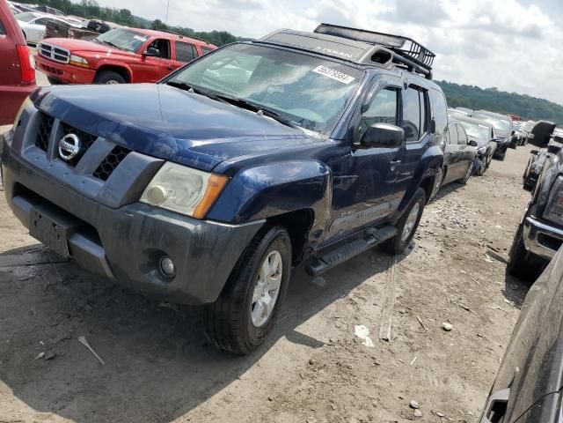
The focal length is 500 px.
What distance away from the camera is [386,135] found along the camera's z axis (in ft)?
11.2

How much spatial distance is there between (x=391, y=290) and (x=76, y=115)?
3180mm

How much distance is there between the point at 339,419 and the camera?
277cm

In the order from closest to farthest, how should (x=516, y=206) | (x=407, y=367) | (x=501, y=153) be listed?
(x=407, y=367) → (x=516, y=206) → (x=501, y=153)

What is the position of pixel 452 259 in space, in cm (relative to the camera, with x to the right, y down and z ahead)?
(205, 58, 606)

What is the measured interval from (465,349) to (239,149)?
8.20 ft

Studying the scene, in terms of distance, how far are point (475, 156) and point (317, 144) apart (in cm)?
987

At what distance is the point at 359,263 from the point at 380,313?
43.3 inches

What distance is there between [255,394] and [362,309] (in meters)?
1.59

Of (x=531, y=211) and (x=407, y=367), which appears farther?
(x=531, y=211)

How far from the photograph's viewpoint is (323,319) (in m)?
3.82

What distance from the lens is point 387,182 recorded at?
4250mm

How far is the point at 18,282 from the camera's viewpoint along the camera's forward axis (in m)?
3.35

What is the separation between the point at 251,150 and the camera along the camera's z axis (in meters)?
2.66

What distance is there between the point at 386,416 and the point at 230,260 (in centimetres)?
132

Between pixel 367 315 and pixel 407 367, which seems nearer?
pixel 407 367

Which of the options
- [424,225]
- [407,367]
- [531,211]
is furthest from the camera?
[424,225]

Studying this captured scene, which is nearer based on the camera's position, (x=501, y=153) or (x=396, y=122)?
(x=396, y=122)

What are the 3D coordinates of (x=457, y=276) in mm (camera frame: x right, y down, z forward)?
(1922, 705, 5500)

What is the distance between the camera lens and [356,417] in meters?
2.83

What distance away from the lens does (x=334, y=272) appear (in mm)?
4824

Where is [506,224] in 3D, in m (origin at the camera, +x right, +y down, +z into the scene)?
(3.81, 0.22, 8.55)

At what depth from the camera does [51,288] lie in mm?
3363
